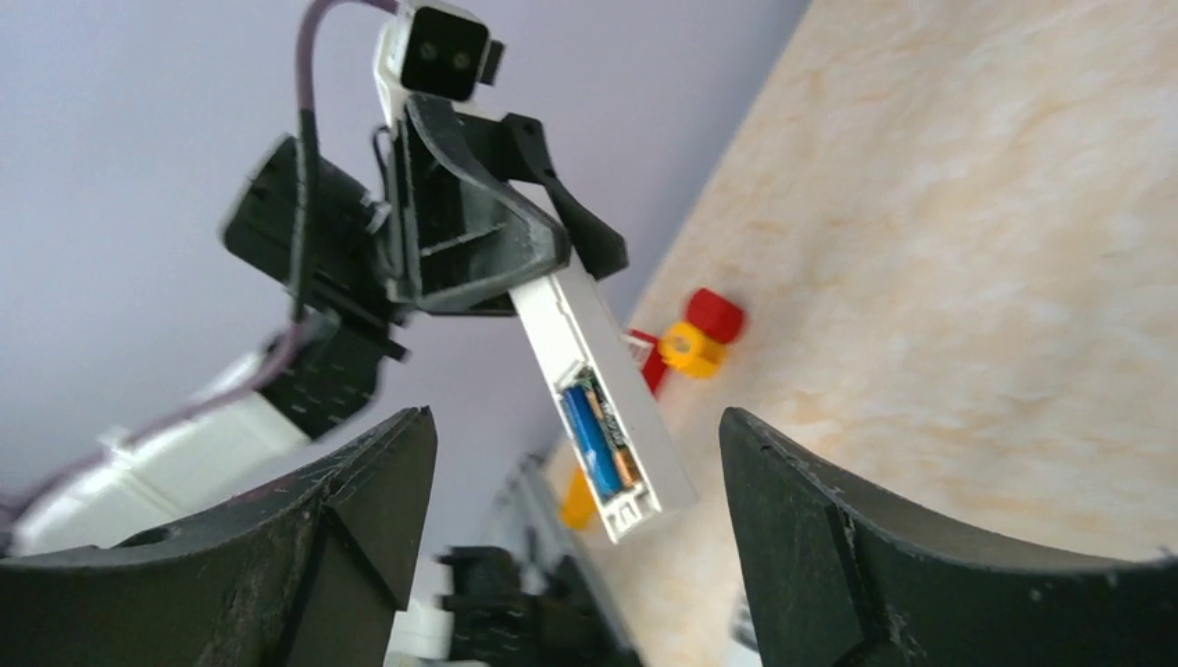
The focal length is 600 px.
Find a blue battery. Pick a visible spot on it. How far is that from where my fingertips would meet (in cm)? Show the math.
Where the fingertips would meet: pixel (573, 420), depth ≈ 14.9 cm
Blue battery: pixel (578, 410), depth ≈ 21.8 cm
Ahead = object depth - fingertip depth = 21.8 - 14.9 = 6.9 cm
Right of the fingertips ≈ 0.0 cm
Down from the fingertips ≈ 0.6 cm
Straight-line distance = sqrt(ahead^2 + right^2 + down^2) = sqrt(6.9^2 + 0.0^2 + 0.6^2) = 6.9 cm
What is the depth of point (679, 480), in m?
0.200
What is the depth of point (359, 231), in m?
0.335
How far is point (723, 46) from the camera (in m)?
0.756
